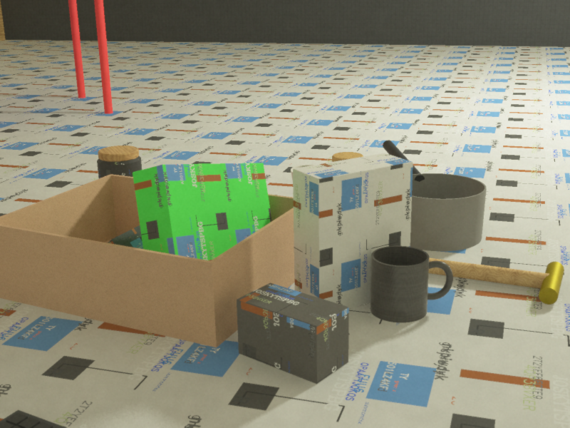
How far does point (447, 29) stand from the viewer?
446.8 cm

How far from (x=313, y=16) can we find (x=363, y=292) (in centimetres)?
378.1

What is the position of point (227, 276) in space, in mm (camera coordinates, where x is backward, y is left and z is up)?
(-1023, 76, -83)

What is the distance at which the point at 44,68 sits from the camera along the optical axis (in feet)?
12.615

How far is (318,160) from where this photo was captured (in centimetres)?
196.8

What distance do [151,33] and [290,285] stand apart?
4125mm

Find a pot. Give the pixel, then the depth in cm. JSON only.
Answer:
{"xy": [444, 215], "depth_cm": 131.7}

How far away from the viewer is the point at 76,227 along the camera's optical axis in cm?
133.3

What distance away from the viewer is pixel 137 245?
1190 mm

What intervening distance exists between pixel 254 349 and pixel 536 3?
151.30 inches

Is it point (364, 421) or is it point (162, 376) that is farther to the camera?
point (162, 376)

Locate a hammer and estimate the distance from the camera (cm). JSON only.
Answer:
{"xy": [510, 277], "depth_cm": 118.2}

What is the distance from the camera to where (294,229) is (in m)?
1.116

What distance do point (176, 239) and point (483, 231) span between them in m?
0.636

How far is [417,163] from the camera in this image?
6.283 feet

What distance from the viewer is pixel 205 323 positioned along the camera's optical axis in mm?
1016

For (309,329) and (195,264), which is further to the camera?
(195,264)

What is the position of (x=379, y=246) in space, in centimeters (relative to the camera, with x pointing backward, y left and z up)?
(-112.3, -13.7, -4.7)

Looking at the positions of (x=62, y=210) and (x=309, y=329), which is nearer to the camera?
(x=309, y=329)
